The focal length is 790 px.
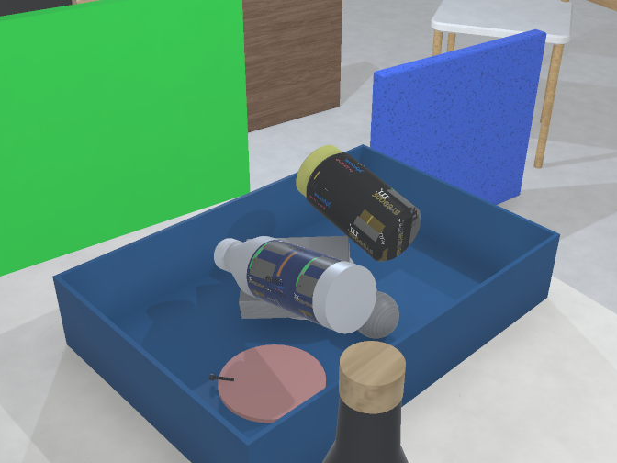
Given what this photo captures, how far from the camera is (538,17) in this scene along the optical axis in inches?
99.97

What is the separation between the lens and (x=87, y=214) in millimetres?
1176

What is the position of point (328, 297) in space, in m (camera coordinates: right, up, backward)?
(0.015, -0.049, -0.592)

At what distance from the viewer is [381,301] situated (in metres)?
0.700

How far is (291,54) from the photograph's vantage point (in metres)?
2.812

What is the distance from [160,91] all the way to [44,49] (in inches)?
7.02

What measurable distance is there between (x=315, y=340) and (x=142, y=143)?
1.868 feet

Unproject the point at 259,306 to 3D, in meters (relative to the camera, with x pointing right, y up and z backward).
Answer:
(-0.044, -0.067, -0.706)

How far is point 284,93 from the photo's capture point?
2.869 meters

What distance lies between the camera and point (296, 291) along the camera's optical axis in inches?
24.30

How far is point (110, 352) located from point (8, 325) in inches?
6.04

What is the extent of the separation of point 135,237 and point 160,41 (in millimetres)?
371

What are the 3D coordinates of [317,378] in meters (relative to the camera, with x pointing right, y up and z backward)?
(0.007, -0.125, -0.672)

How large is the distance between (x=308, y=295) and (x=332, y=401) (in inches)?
3.31

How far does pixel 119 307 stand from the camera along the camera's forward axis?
74.1cm

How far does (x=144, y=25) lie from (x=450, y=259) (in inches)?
21.89

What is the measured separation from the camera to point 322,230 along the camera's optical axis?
87.9 cm

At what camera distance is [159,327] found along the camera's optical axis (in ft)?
2.413

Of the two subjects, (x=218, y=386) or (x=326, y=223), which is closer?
(x=218, y=386)
